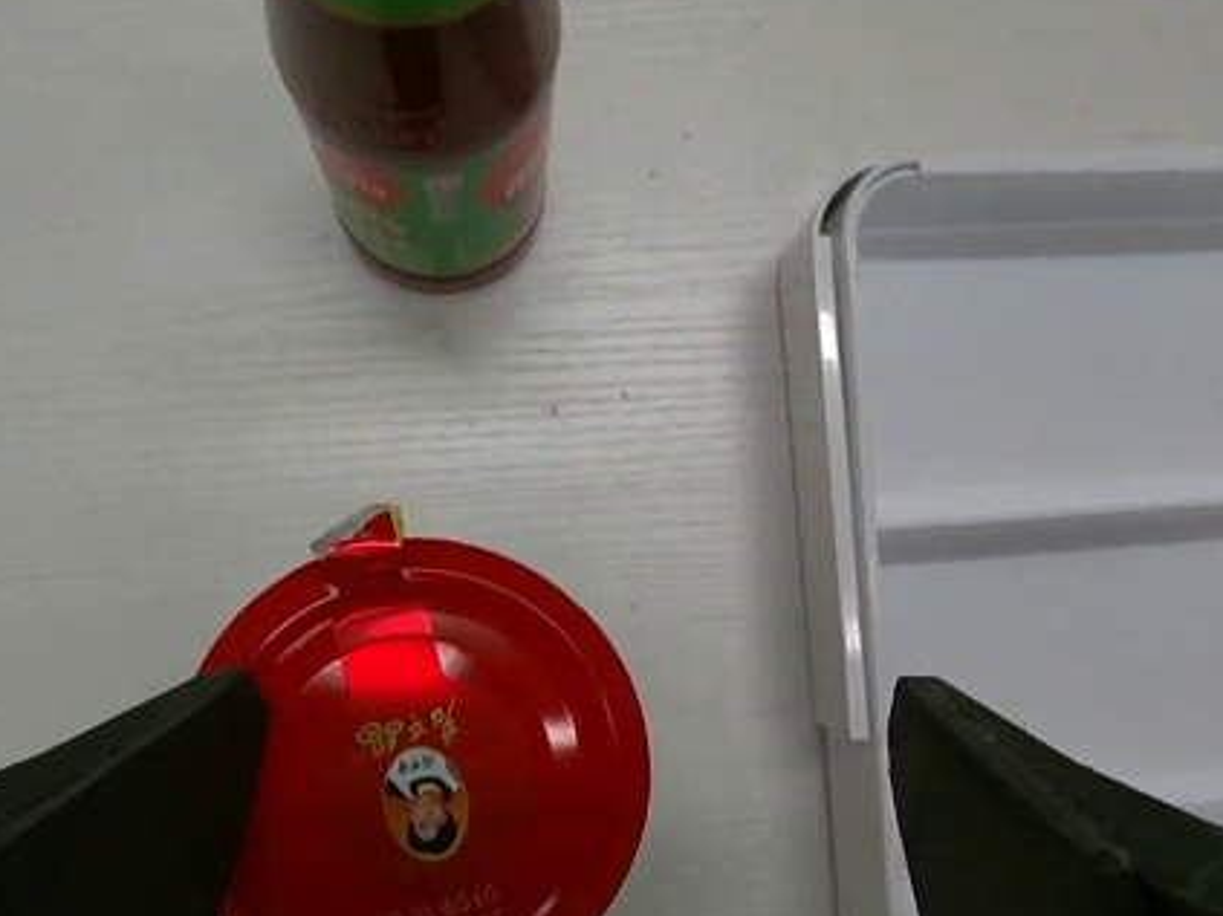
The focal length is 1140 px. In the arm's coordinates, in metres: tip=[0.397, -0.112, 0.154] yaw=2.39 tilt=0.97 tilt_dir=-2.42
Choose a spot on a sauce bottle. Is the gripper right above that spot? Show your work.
Sauce bottle: pixel (409, 70)
Where the gripper would land: (562, 697)
Error right in the picture: about -0.023 m
Error up in the picture: about 0.099 m
Picture right, in the arm's axes = (cos(yaw), sin(yaw)) = (cos(2.39), sin(2.39)) = (-0.731, 0.683)
Picture up, in the arm's axes = (-sin(yaw), cos(yaw)) = (-0.683, -0.731)
Move = error right * picture right + error up * picture up = -0.023 * (-0.731, 0.683) + 0.099 * (-0.683, -0.731) = (-0.051, -0.088) m
New position = tip + move = (0.397, -0.112) + (-0.051, -0.088) = (0.346, -0.200) m
Length of the move = sqrt((-0.051)^2 + (-0.088)^2) = 0.102 m
Lined up (within 0.02 m)? 0.102 >= 0.02, so no
